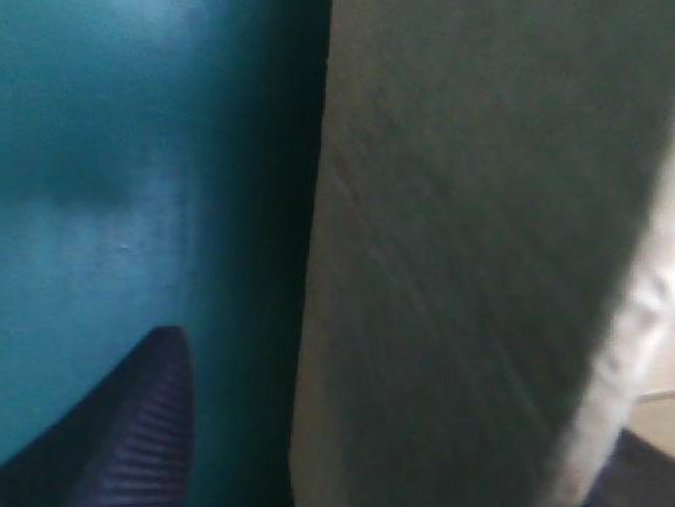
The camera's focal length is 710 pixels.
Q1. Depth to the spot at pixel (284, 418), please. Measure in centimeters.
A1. 22.2

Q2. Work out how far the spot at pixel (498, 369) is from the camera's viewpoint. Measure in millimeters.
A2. 75

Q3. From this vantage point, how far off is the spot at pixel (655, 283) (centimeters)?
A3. 5.7

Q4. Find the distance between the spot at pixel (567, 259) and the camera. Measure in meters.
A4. 0.063

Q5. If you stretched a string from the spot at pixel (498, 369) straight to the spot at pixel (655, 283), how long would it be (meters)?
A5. 0.022

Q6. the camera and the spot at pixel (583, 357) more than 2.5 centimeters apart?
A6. yes

